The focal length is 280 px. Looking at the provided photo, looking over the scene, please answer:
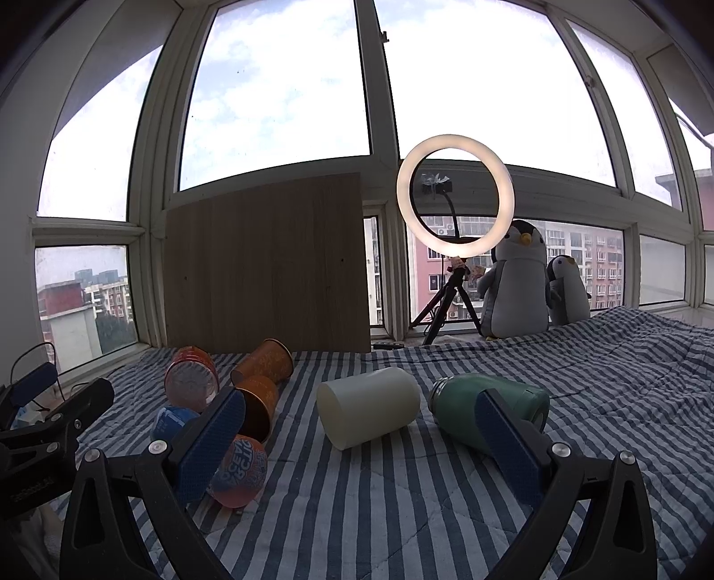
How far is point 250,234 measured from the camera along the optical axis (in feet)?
1.958

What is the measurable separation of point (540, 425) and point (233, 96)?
103.0 centimetres

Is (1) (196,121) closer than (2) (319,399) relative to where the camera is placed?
No

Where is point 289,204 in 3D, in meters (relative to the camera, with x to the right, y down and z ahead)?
(-0.159, -0.239, 0.588)

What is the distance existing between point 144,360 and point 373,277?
0.635 m

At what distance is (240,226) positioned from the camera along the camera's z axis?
1.962 feet

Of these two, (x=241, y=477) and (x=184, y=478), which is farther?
(x=241, y=477)

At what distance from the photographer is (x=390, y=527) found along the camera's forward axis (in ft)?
0.504

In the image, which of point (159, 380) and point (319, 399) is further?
point (159, 380)

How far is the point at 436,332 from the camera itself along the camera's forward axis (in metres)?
0.564

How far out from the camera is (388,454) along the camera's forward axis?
0.246 meters

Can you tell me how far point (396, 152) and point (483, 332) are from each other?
1.625 ft

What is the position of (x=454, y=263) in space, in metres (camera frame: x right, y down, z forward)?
(0.203, -0.096, 0.556)

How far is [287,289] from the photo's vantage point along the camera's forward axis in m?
0.597

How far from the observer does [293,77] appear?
0.581 meters

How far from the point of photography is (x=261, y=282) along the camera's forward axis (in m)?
0.600

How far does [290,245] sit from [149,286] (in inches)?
19.73

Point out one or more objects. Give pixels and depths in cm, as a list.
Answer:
- cream-white plastic cup [371, 406]: 25.2 cm
- black tripod [448, 293]: 57.1 cm
- dark green metal flask [464, 402]: 23.8 cm
- blue-and-white striped quilt [446, 504]: 16.9 cm
